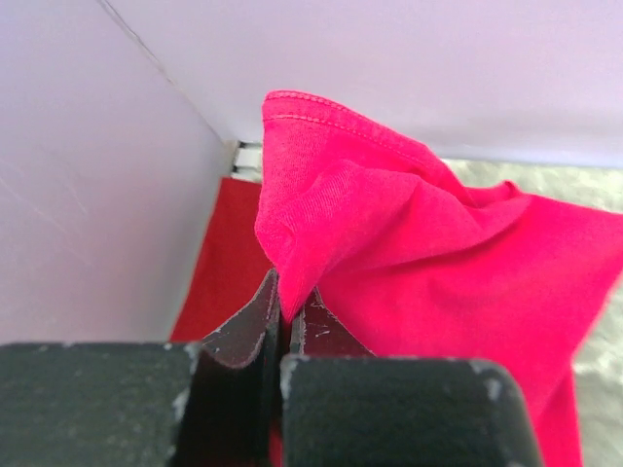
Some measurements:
point (251, 133) camera depth: 40.0 cm
deeper of point (72, 166) and point (104, 313): Point (104, 313)
measured depth of point (98, 148): 27.9 cm
point (19, 271) observed depth: 23.7 cm
Distance (point (104, 313), point (251, 133)): 22.1 cm
point (485, 125) depth estimate: 29.8 cm
range point (485, 125) to point (19, 271): 34.4 cm
measured distance point (98, 148) to point (72, 166): 2.6 cm
